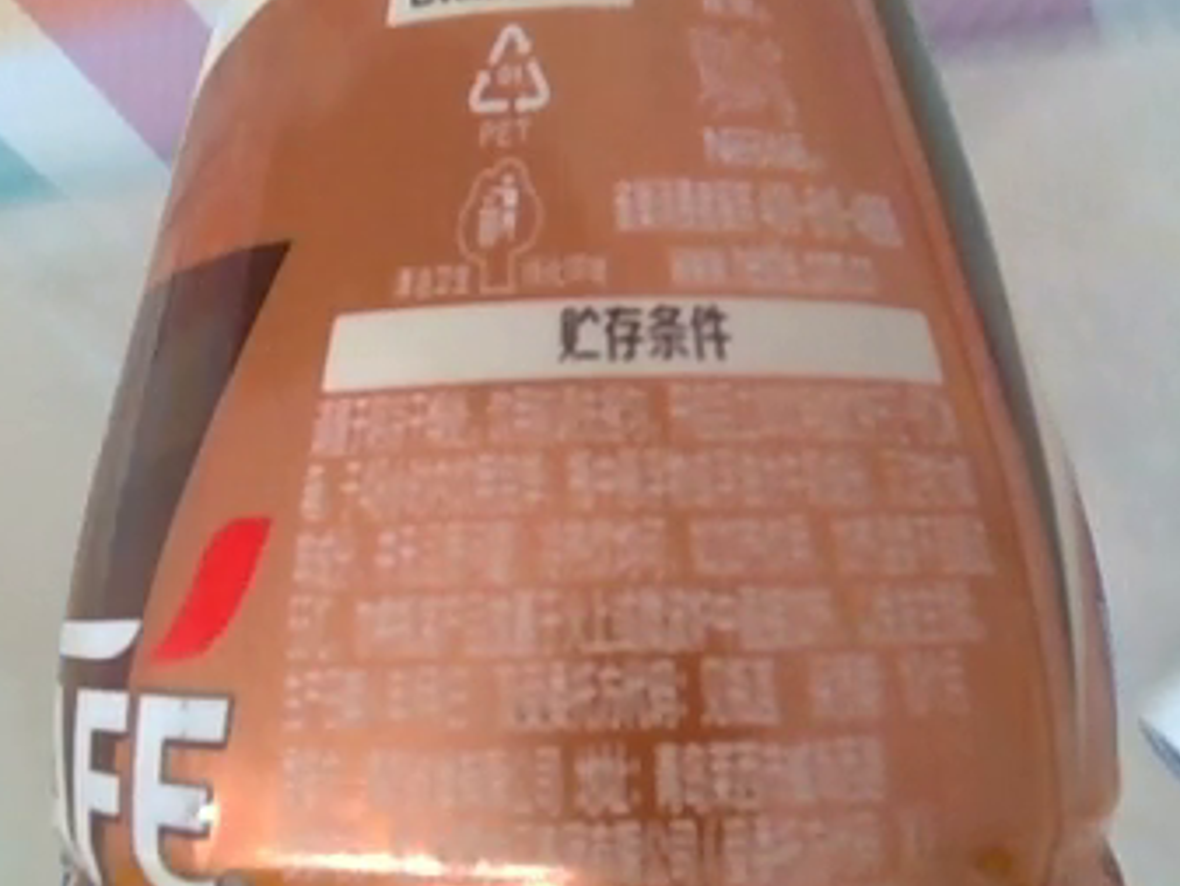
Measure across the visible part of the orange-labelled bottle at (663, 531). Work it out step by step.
Actual size ≈ 5.3 cm
Opposite edges: (84, 542), (1081, 524)
Size in the image = sqrt((1081 - 84)^2 + (542 - 524)^2) = 997 px
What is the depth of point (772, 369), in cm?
6.4
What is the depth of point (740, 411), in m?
0.06
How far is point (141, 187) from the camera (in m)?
0.67
